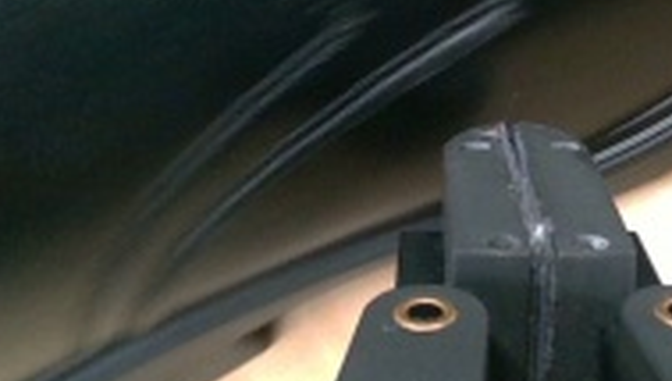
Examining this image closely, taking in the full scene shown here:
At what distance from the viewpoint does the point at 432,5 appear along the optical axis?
93 mm

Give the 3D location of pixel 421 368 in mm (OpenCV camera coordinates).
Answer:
(7, 15, 67)

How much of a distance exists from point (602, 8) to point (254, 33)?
45 mm

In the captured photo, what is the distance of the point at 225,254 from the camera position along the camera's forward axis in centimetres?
11.0

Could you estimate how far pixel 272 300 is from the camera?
0.121 m

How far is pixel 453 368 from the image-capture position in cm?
6.6

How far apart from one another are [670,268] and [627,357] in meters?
0.056

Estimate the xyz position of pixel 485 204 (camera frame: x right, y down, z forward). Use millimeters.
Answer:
(17, 2, 86)

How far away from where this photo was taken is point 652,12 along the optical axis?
0.330 feet

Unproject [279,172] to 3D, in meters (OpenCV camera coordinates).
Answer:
(-0.007, -0.002, 0.100)

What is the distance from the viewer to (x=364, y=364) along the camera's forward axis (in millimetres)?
68

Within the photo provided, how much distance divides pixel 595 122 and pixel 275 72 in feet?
0.168

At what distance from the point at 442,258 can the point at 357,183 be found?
20 millimetres

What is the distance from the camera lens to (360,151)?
102 mm

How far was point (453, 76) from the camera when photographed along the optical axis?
99 millimetres

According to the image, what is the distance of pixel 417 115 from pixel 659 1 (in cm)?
3.7

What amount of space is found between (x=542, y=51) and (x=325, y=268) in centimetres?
4.7

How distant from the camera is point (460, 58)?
97mm
